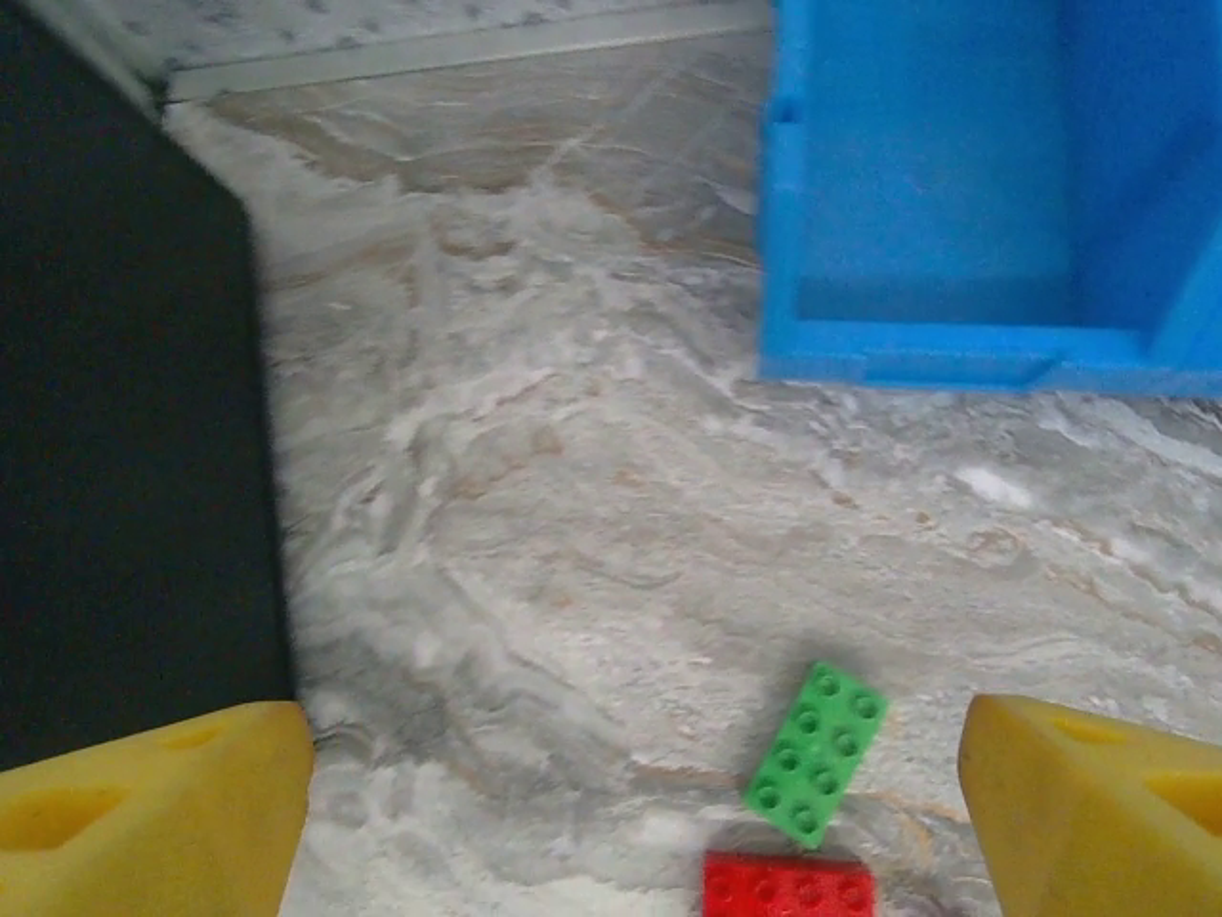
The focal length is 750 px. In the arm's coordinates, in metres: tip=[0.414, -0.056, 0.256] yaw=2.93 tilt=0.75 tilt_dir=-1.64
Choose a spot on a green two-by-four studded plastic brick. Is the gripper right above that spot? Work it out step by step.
Green two-by-four studded plastic brick: pixel (833, 721)
Where the gripper would land: (704, 706)
Offset right in the picture ≈ 0.051 m
Offset up in the picture ≈ -0.004 m
Picture right, in the arm's axes = (cos(yaw), sin(yaw)) = (cos(2.93), sin(2.93)) = (-0.978, 0.210)
Picture up, in the arm's axes = (-sin(yaw), cos(yaw)) = (-0.210, -0.978)
Move = offset right * picture right + offset up * picture up = 0.051 * (-0.978, 0.210) + (-0.004) * (-0.210, -0.978) = (-0.049, 0.015) m
New position = tip + move = (0.414, -0.056) + (-0.049, 0.015) = (0.365, -0.041) m
Length of the move = sqrt((-0.049)^2 + 0.015^2) = 0.051 m
Lined up (within 0.02 m)? 0.051 >= 0.02, so no
